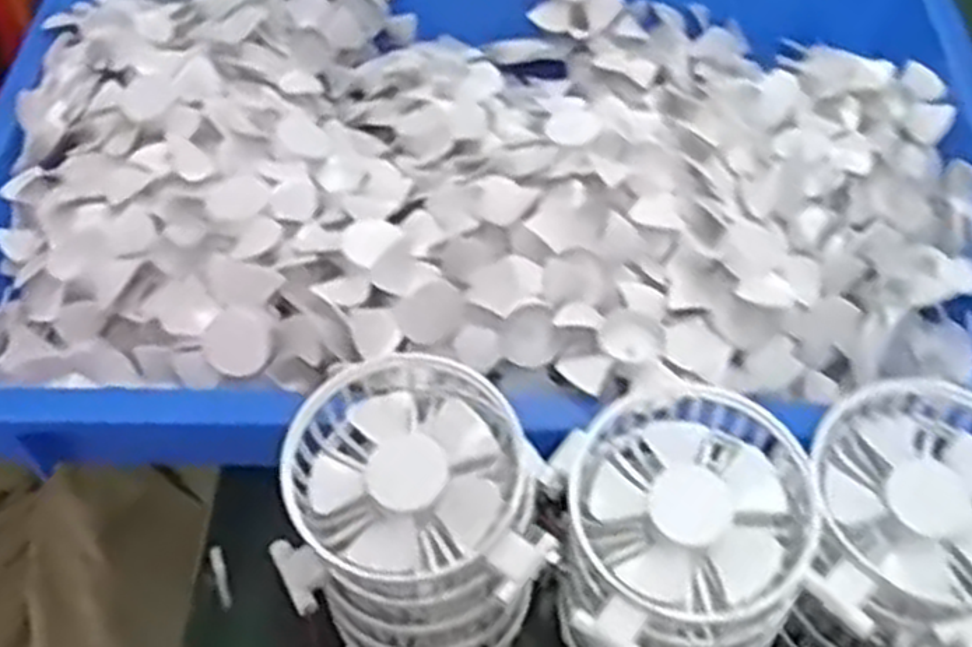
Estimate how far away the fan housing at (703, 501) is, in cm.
39.3
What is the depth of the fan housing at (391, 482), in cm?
40.7
